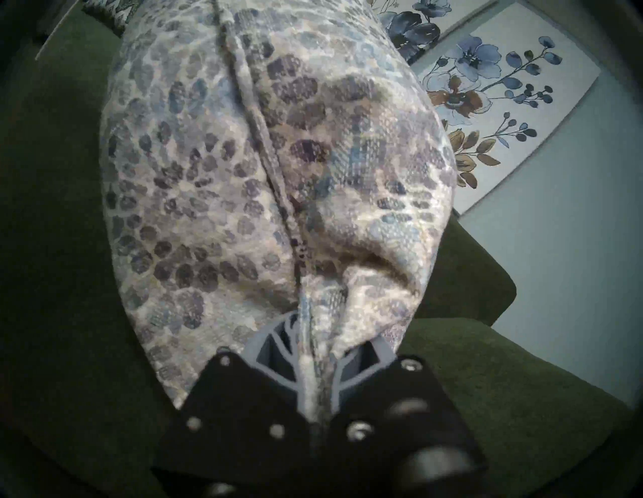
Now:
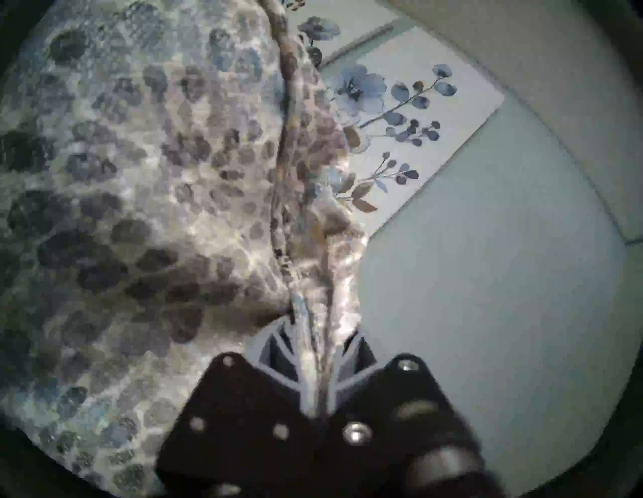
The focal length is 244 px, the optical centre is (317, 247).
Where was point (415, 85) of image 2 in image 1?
[526, 54]
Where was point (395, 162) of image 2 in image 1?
[515, 121]
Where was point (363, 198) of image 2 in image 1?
[487, 153]
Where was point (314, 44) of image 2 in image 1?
[431, 21]
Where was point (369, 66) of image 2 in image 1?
[483, 37]
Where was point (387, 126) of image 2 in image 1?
[505, 89]
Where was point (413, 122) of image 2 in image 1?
[528, 86]
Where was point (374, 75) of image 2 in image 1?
[489, 46]
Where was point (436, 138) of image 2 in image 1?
[550, 101]
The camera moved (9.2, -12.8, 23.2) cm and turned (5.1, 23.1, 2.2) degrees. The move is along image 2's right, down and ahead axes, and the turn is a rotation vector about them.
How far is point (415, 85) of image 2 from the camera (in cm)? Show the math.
Same point in image 1: (526, 54)
Lens distortion: too large to triangulate
Depth ≈ 100.6 cm
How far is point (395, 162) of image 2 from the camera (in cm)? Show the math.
Same point in image 1: (515, 121)
Lens distortion: too large to triangulate
Depth ≈ 93.5 cm
